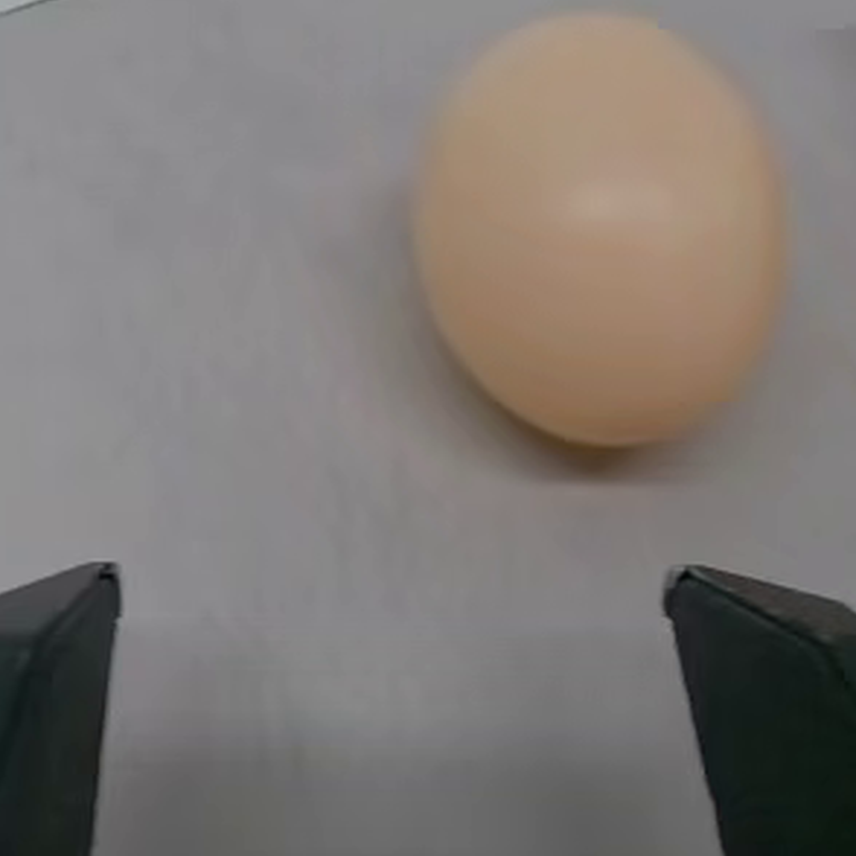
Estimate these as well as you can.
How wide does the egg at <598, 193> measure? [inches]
1.4
